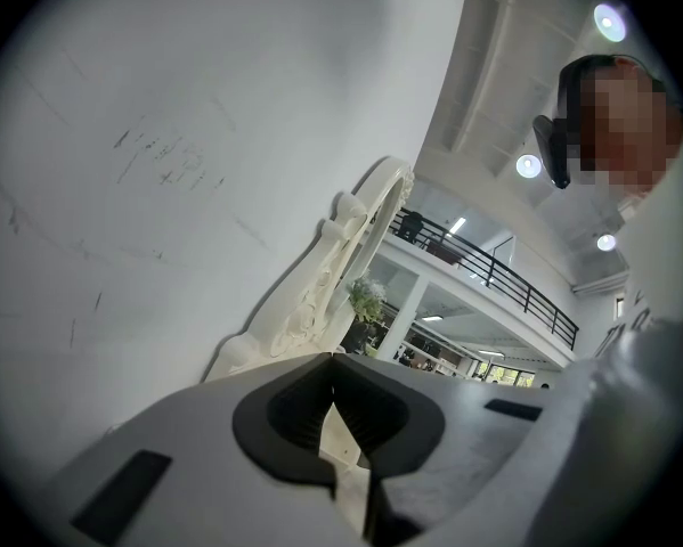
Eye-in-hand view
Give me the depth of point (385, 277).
4403 mm
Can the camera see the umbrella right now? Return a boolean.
False
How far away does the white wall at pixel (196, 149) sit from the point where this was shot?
71 mm
